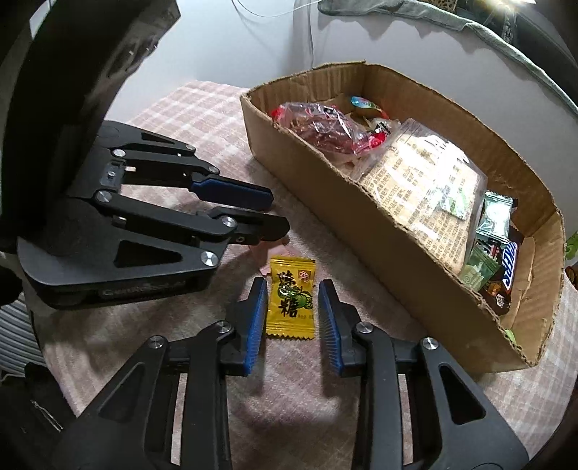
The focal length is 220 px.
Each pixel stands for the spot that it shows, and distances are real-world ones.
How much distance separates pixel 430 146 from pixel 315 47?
2.091ft

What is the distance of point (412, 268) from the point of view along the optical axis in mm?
88

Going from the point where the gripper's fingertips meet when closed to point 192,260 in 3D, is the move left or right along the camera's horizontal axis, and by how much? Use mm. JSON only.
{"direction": "left", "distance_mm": 40}

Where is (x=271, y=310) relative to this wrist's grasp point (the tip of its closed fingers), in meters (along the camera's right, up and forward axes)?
(-0.012, -0.010, -0.010)

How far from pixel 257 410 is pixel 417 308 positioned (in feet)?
0.351

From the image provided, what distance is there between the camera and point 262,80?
1.701ft

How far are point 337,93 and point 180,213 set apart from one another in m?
0.201

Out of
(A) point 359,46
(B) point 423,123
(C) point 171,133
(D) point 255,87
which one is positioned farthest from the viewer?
(A) point 359,46

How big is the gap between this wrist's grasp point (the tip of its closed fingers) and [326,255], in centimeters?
3.2

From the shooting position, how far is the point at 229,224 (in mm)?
107

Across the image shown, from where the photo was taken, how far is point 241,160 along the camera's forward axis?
0.193m

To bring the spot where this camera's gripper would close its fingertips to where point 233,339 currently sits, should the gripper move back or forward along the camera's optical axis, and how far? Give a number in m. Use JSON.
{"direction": "back", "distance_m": 0.057}

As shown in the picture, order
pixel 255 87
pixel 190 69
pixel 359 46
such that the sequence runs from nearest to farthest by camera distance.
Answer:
pixel 255 87, pixel 190 69, pixel 359 46

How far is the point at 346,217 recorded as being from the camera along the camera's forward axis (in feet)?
0.380

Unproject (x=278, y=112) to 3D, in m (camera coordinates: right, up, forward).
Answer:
(-0.007, 0.067, 0.117)

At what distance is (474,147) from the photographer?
0.149 metres

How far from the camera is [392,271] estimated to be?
108 millimetres

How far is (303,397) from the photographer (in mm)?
98

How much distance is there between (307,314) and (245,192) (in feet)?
0.283

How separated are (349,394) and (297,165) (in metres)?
0.137

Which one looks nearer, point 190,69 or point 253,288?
point 253,288

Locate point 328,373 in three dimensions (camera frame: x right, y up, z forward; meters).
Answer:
(0.021, -0.082, 0.105)

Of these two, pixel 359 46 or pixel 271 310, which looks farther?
pixel 359 46

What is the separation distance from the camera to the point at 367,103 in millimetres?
196

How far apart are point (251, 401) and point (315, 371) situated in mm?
41

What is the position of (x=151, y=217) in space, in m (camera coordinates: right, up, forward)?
(-0.057, 0.004, 0.079)

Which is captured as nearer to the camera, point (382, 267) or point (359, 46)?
point (382, 267)
